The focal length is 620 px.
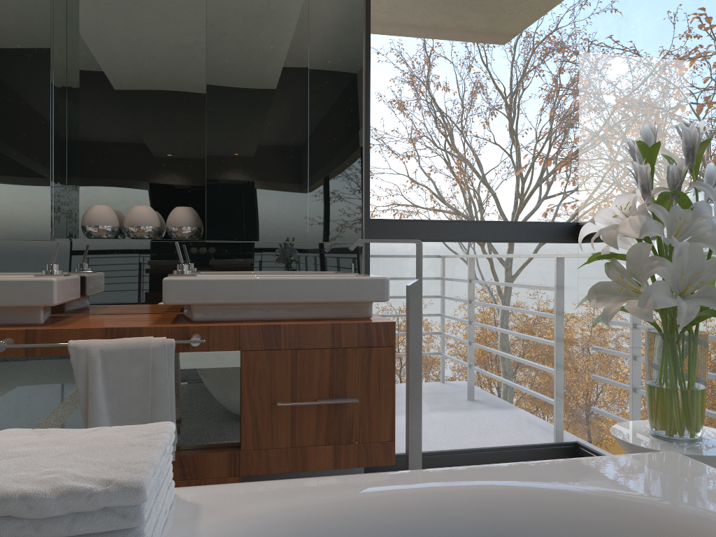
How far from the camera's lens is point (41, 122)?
2.24 metres

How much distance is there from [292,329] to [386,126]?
3315mm

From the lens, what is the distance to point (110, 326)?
6.26 feet

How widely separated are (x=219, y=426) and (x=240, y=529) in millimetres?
1063

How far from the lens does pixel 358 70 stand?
8.25ft

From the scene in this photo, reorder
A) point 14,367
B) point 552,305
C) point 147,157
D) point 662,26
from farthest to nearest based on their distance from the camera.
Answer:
point 552,305, point 662,26, point 147,157, point 14,367

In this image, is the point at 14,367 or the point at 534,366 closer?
the point at 14,367

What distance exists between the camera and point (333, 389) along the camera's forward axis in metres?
2.03

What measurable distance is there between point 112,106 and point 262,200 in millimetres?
742

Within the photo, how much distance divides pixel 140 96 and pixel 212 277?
997 millimetres

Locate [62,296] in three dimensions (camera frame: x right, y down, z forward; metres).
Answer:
(-0.94, 0.11, 1.98)

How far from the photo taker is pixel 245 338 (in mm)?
1965

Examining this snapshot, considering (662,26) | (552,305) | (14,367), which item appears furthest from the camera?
(552,305)

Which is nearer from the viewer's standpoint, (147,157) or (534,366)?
(147,157)

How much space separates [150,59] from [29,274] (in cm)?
99

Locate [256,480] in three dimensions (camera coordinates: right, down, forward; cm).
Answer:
(-40, 86, 245)

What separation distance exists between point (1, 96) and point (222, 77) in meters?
0.78

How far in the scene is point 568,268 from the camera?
5.35 meters

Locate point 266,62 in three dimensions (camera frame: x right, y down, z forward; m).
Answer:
(-0.36, -0.78, 2.42)

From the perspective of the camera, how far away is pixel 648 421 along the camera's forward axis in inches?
66.2

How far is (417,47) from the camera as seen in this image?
5.19 metres

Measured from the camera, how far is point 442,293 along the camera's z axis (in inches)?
334
